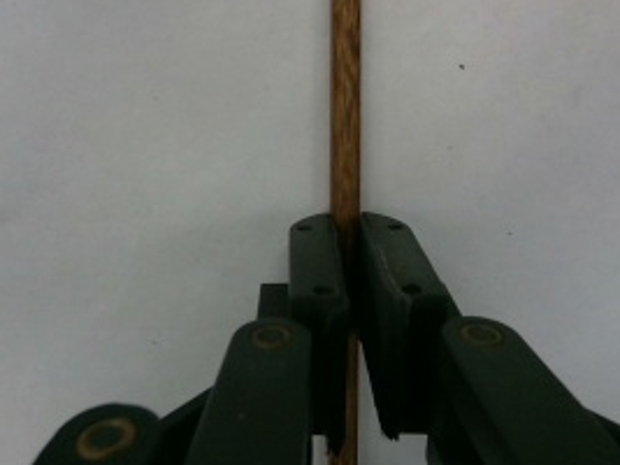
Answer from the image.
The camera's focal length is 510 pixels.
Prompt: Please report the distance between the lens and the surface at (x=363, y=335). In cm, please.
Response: Its depth is about 9.1 cm.

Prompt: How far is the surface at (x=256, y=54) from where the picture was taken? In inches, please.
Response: 4.0 in.

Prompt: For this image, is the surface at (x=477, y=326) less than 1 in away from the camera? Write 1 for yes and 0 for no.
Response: 0

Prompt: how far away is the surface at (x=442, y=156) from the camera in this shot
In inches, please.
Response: Close to 4.2 in.

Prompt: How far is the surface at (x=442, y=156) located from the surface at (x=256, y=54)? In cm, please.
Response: roughly 4.5 cm

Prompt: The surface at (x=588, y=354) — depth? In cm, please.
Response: Somewhere near 11.7 cm.

